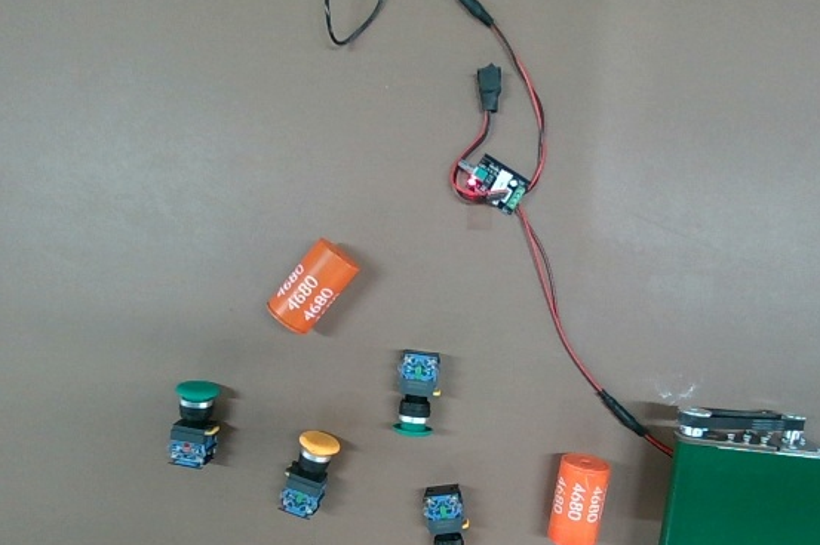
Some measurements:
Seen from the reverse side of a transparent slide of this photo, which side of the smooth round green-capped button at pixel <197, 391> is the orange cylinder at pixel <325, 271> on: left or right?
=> Left.
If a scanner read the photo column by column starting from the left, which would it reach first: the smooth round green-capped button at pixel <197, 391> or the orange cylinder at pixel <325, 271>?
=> The smooth round green-capped button.
